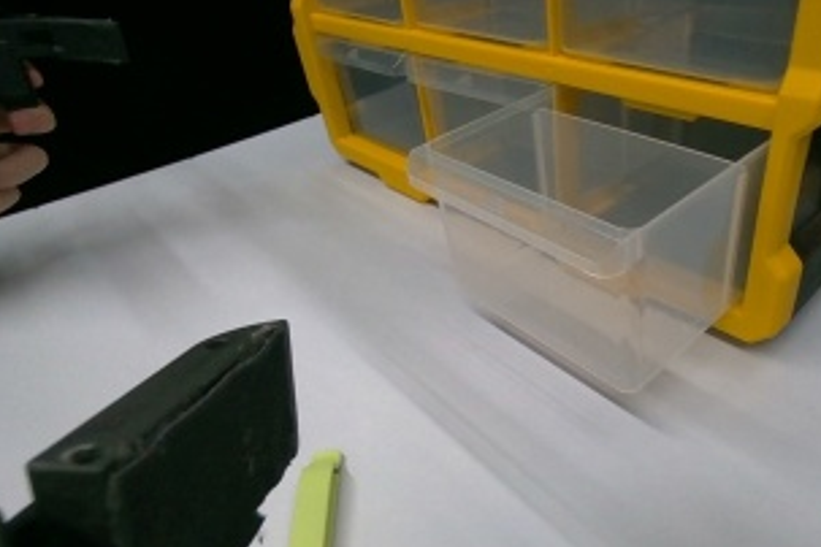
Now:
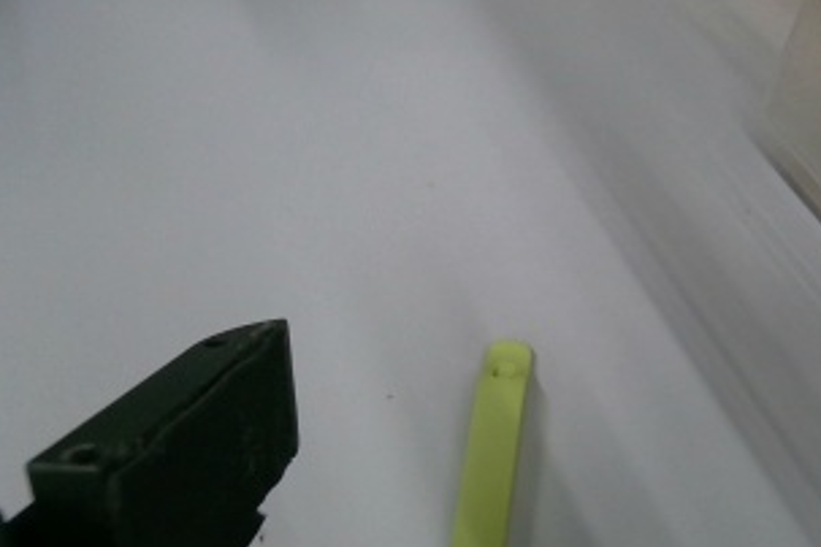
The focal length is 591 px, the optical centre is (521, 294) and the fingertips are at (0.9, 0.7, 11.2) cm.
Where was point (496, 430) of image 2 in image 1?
[315, 500]
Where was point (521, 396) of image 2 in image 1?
[332, 475]
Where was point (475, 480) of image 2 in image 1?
[301, 530]
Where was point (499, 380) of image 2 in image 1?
[319, 472]
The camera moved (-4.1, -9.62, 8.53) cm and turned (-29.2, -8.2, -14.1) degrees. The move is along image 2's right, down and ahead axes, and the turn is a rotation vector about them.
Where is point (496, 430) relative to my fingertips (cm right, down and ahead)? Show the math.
Same point in image 1: (315, 500)
Lens distortion: small
Without the rotation = (315, 500) rotated by (29.2, 8.2, 14.1) degrees = (406, 148)
Shift in y = 148 − 430 = -282 px
Pixels from centre = 148 − 294 = -146 px
Depth = (focal length × move down − pixels from centre × move ahead) / shift = (591 × (-9.62) − (-146) × 8.53) / (-282) = (-5685.42 − (-1245.38)) / (-282) = -4440.04 / (-282) = 15.7 cm
Right of the camera = (x − centre x) × depth / focal length = (496 − 521) × 15.7 / 591 = -0.7 cm
Down from the camera = (y − centre y) × depth / focal length = (430 − 294) × 15.7 / 591 = 3.6 cm
Offset = (right, down, depth) − fingertips = (-0.7, 3.6, 15.7) − (0.9, 0.7, 11.2) = (-1.6, 2.9, 4.5) cm
Between the fingers? no
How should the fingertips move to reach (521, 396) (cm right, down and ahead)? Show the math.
Same point in image 1: (332, 475)
Lens distortion: small
Without the rotation = (332, 475) rotated by (29.2, 8.2, 14.1) degrees = (424, 129)
Shift in y = 129 − 396 = -267 px
Pixels from centre = 129 − 294 = -165 px
Depth = (focal length × move down − pixels from centre × move ahead) / shift = (591 × (-9.62) − (-165) × 8.53) / (-267) = (-5685.42 − (-1407.45)) / (-267) = -4277.97 / (-267) = 16.0 cm
Right of the camera = (x − centre x) × depth / focal length = (521 − 521) × 16.0 / 591 = 0.0 cm
Down from the camera = (y − centre y) × depth / focal length = (396 − 294) × 16.0 / 591 = 2.8 cm
Offset = (right, down, depth) − fingertips = (0.0, 2.8, 16.0) − (0.9, 0.7, 11.2) = (-0.9, 2.1, 4.8) cm
Between the fingers? no
